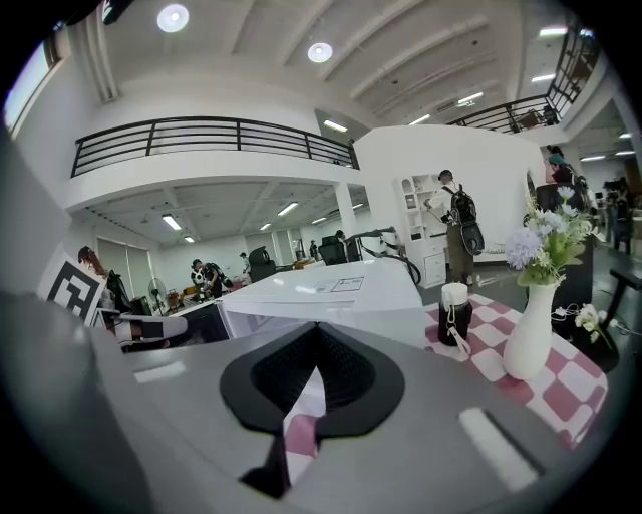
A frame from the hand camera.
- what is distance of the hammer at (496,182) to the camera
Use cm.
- can't see any hammer
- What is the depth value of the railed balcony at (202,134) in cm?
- 163 centimetres
